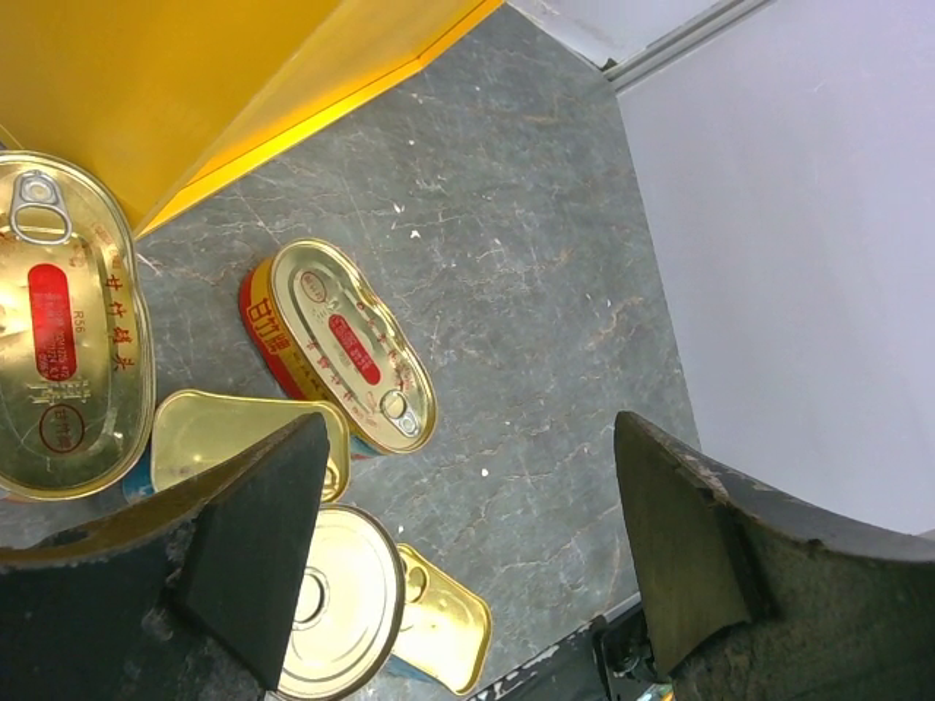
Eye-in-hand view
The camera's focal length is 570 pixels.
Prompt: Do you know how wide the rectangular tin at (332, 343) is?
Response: Just about 8.0 centimetres.

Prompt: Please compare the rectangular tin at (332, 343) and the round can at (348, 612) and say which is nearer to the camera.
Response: Closer: the round can

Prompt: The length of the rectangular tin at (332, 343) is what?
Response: It comes to about 13.8 centimetres.

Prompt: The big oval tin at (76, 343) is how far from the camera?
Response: The camera is 23.9 centimetres from the big oval tin at (76, 343).

